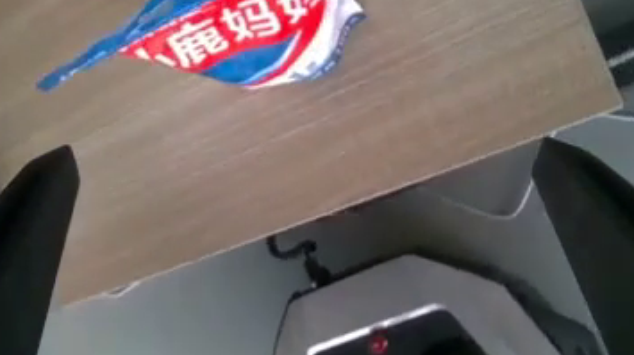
distance camera to pixel x=411, y=125	38.4 cm.
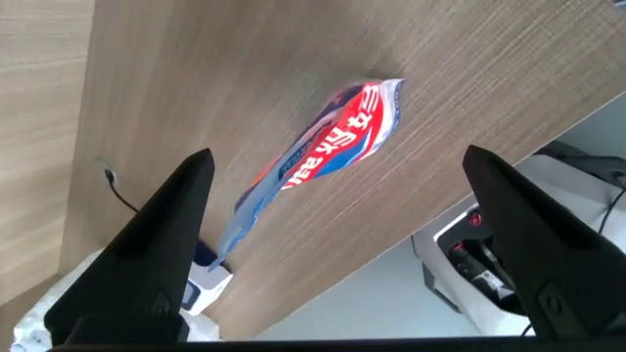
distance camera to pixel x=293, y=103	31.7 cm.
